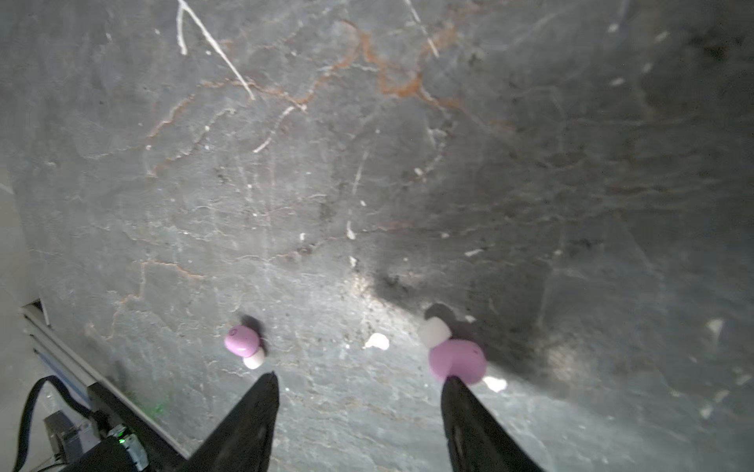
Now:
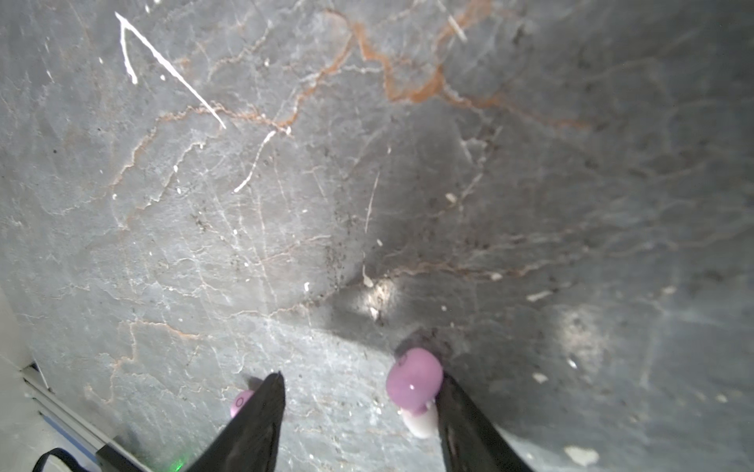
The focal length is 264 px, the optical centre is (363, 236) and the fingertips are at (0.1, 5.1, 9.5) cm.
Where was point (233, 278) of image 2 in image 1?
[241, 226]
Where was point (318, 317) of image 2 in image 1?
[308, 263]
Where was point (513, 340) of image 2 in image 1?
[452, 287]
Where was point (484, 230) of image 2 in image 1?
[439, 199]
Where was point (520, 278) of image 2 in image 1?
[461, 238]
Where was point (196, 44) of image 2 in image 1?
[240, 30]
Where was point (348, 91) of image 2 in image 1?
[352, 83]
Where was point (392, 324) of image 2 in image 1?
[366, 271]
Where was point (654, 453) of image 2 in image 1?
[543, 380]
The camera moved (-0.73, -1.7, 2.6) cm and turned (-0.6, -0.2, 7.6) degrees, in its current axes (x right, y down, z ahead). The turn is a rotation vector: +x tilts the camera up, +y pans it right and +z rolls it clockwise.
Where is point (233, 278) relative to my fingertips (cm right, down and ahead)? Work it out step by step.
Same point in image 1: (241, 226)
Lens distortion: small, but non-square pixels can throw off triangulation
Depth by eye ≈ 12.8 cm
Right of the camera = (x − centre x) × depth / focal length = (233 − 363) × 12.8 / 264 = -6.3 cm
Down from the camera = (y − centre y) × depth / focal length = (278 − 236) × 12.8 / 264 = 2.0 cm
From the fingertips = (right, down, depth) − fingertips = (-6.3, 2.0, 12.8) − (0.1, 5.1, 9.5) = (-6.4, -3.1, 3.3) cm
Would closing now pinch that exact spot? no
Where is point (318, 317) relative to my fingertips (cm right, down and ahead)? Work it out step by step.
Same point in image 1: (308, 263)
Lens distortion: small
Corrected for the turn = (308, 263) rotated by (0.6, 0.2, -7.6) degrees = (313, 267)
Shift in y = 267 − 317 = -50 px
Pixels from centre = 267 − 236 = 31 px
Depth = (focal length × move down − pixels from centre × move ahead) / shift = (264 × (-1.7) − 31 × 2.6) / (-50) = (-448.8 − 80.6) / (-50) = -529.4 / (-50) = 10.6 cm
Right of the camera ≈ -1.8 cm
Down from the camera ≈ 3.0 cm
From the fingertips = (right, down, depth) − fingertips = (-1.8, 3.0, 10.6) − (0.1, 5.1, 9.5) = (-1.9, -2.1, 1.1) cm
Would closing now pinch that exact spot? no
